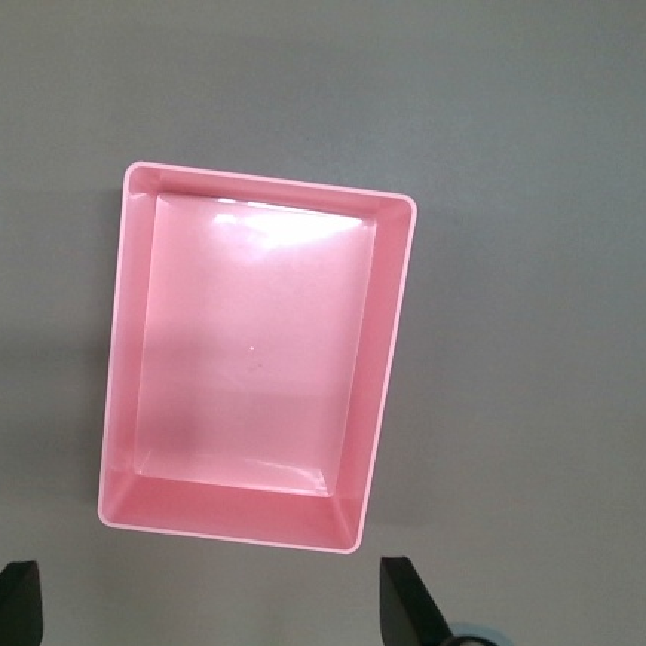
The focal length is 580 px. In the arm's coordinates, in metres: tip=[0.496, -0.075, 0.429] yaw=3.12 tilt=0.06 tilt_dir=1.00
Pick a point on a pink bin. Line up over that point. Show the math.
Pink bin: pixel (260, 285)
Spot straight below the gripper: (247, 345)
Gap right in the picture ≈ 0.014 m
Gap up in the picture ≈ 0.061 m
Picture right, in the arm's axes = (cos(yaw), sin(yaw)) = (cos(3.12), sin(3.12)) = (-1.000, 0.022)
Picture up, in the arm's axes = (-sin(yaw), cos(yaw)) = (-0.022, -1.000)
Move = gap right * picture right + gap up * picture up = 0.014 * (-1.000, 0.022) + 0.061 * (-0.022, -1.000) = (-0.015, -0.061) m
New position = tip + move = (0.496, -0.075) + (-0.015, -0.061) = (0.481, -0.136) m
Length of the move = sqrt((-0.015)^2 + (-0.061)^2) = 0.063 m
Lined up to begin with (within 0.02 m)? 0.063 >= 0.02, so no
